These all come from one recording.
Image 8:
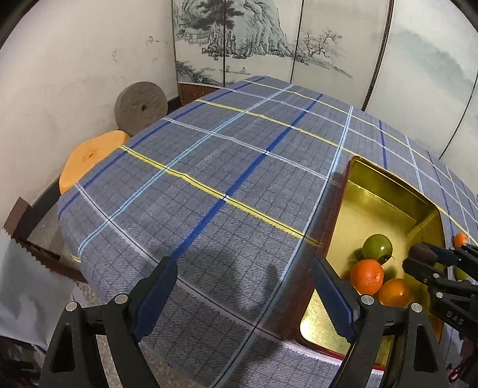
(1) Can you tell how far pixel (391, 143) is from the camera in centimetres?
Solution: 36.8 cm.
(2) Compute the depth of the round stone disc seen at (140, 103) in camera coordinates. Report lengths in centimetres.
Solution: 122.3 cm.
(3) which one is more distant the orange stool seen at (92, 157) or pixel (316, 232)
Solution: The orange stool seen at (92, 157).
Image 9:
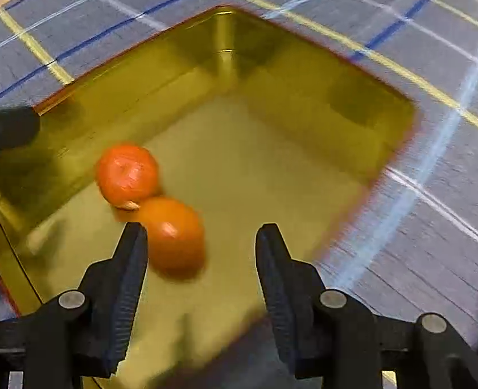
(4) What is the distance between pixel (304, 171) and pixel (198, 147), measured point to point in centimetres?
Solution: 7.2 cm.
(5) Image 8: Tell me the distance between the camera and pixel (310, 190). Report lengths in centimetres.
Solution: 24.4 cm.
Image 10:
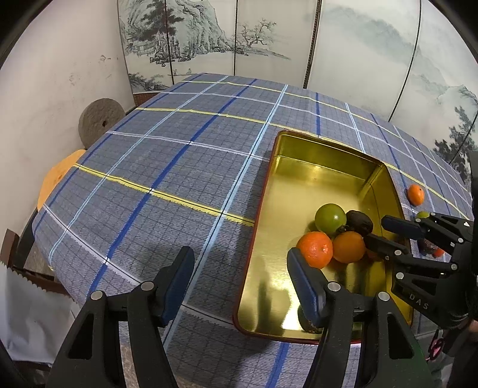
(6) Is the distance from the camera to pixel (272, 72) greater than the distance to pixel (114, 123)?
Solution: No.
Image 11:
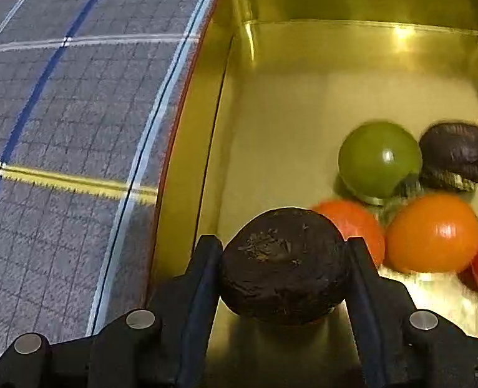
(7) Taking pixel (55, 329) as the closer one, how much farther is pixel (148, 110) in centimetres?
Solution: 4.3 cm.
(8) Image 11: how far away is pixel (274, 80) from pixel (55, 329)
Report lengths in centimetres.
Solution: 17.8 cm.
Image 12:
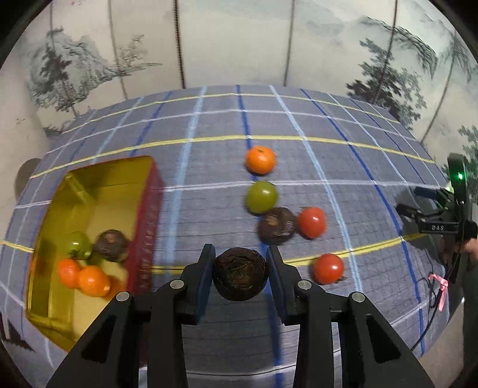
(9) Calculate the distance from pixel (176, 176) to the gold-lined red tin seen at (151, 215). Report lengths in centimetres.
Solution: 8.5 cm.
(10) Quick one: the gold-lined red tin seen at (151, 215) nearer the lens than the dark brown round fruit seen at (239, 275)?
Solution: No.
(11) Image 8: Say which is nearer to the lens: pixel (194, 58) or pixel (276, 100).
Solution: Pixel (276, 100).
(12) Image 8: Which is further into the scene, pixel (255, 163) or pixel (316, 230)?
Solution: Pixel (255, 163).
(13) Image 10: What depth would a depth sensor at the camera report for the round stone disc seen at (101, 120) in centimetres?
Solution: 102.9 cm.
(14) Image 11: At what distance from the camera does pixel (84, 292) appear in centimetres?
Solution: 17.5 cm.
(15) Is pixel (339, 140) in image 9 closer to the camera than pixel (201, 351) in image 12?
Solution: No.
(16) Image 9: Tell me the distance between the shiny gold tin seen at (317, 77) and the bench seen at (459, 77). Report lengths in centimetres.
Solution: 17.2 cm.
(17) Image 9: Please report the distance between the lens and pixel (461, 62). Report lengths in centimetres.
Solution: 29.6 cm.
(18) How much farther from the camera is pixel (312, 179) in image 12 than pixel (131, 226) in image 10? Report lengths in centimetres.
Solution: 5.6 cm.
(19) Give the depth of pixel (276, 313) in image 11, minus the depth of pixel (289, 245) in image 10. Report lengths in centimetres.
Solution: -8.6 cm.
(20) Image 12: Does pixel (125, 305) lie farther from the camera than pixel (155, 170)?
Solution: No.
